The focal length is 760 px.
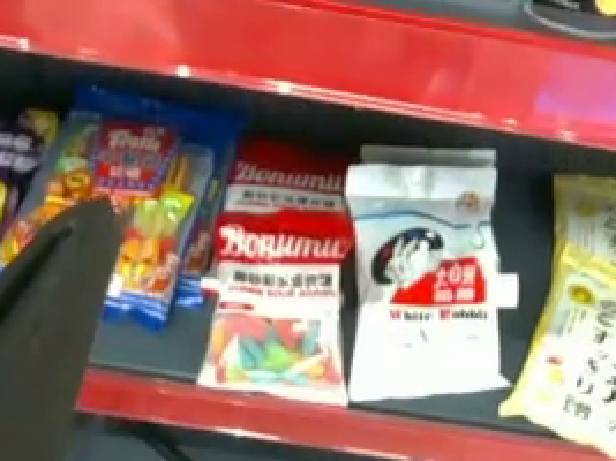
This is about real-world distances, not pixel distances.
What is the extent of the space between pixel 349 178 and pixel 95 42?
40.3cm

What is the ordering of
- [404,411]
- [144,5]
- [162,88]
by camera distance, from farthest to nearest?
[162,88] → [404,411] → [144,5]

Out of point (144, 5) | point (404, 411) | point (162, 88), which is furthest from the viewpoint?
point (162, 88)

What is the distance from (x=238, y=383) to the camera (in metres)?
0.63

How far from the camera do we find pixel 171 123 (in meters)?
0.75

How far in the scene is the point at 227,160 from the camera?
2.461 ft

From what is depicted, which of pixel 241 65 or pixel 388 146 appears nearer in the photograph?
pixel 241 65

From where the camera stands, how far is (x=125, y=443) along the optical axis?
0.99 metres

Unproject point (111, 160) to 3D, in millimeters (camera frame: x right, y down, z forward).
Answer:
(-180, -64, 719)

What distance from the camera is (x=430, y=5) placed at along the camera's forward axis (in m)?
0.29

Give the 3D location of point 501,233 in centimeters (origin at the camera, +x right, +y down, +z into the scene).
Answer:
(19.2, 0.5, 74.1)

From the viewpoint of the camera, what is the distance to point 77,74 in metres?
0.77

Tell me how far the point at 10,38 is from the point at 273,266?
37.5 centimetres

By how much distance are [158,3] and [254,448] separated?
2.587 feet

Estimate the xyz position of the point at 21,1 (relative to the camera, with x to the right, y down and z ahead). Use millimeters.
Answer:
(-111, -90, 306)

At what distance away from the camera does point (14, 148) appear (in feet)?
2.45

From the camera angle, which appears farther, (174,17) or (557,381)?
(557,381)

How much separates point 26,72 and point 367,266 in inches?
15.69

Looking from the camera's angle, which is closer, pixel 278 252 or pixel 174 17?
pixel 174 17

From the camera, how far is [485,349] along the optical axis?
651 millimetres

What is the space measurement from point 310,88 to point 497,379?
16.49 inches

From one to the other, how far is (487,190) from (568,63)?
0.42 meters

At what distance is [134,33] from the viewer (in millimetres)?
306
